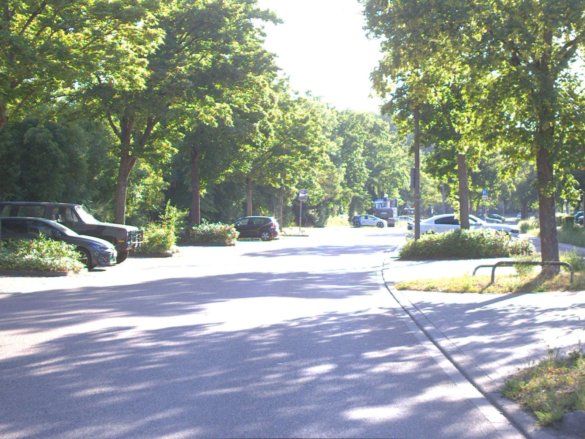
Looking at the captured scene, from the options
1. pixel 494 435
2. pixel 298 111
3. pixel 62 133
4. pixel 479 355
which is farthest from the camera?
pixel 298 111

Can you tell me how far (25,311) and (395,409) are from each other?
1043cm

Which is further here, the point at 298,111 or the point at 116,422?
the point at 298,111

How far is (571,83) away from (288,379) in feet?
45.5

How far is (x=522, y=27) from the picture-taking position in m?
21.4

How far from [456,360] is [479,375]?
1.30 metres

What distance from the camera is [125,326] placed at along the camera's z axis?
1574 centimetres

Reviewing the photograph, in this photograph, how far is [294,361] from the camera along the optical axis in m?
12.3

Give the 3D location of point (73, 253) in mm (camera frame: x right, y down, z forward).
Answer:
(-5729, 876, 32844)

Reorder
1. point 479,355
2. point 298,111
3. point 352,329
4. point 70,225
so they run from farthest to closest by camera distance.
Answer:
point 298,111, point 70,225, point 352,329, point 479,355

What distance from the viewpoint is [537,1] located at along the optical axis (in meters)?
21.3

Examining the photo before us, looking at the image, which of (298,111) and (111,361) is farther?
(298,111)

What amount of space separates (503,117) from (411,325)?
893 cm

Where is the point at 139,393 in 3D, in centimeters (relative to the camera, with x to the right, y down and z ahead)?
(-123, 139, 1005)

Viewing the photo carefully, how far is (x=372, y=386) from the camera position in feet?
35.2

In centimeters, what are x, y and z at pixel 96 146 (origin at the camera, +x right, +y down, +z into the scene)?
(-898, -330, 5737)

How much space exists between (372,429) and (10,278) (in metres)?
20.7

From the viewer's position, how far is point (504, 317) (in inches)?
662

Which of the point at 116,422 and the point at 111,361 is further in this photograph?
the point at 111,361

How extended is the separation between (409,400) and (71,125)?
47.1m

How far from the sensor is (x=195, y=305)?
19.1 m

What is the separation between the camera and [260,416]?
29.7 ft

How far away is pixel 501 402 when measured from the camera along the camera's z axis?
32.7 feet
